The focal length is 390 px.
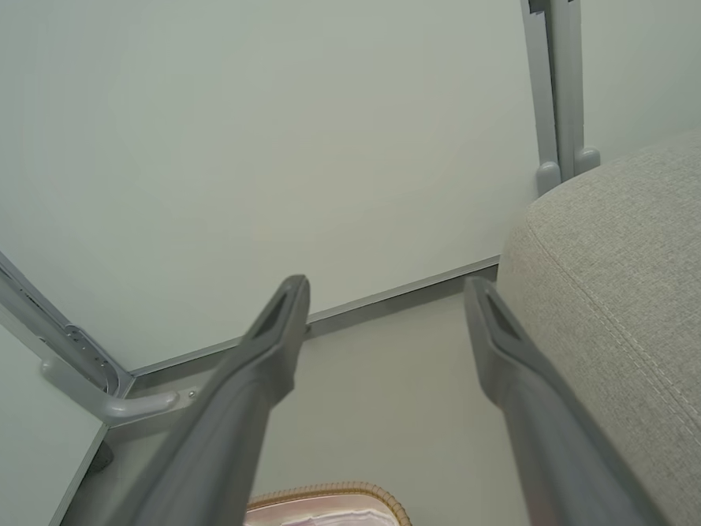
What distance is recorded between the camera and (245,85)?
1.874 feet

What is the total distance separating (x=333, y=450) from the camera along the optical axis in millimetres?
634

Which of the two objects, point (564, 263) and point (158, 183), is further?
point (158, 183)

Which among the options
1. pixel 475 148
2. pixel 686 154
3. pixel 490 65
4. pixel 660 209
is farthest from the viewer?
pixel 475 148

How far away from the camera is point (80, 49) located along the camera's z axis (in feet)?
1.758

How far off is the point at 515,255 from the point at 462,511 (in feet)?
1.137

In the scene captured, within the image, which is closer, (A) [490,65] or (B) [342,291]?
(A) [490,65]

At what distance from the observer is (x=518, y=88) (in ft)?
1.889

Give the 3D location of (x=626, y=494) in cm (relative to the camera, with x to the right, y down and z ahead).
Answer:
(4.1, 3.5, 5.5)

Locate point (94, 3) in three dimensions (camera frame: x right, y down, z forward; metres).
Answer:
(-0.340, -0.344, 0.506)

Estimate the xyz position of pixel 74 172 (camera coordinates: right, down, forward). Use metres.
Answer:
(-0.447, -0.147, 0.636)

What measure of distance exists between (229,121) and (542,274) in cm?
49.9

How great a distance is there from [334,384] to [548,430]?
0.710 meters

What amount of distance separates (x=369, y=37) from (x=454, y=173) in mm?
252

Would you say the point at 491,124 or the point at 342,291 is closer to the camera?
the point at 491,124

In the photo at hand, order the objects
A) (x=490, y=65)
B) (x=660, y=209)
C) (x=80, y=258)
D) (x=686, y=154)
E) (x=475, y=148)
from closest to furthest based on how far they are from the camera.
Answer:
(x=660, y=209) → (x=686, y=154) → (x=490, y=65) → (x=475, y=148) → (x=80, y=258)

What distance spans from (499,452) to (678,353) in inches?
14.99

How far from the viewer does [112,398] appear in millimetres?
768

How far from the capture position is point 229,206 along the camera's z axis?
67.6 centimetres

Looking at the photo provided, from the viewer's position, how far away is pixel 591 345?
265 millimetres

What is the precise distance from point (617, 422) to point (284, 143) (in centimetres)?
55.6

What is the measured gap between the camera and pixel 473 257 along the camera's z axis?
742 millimetres

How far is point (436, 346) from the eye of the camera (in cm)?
71.9
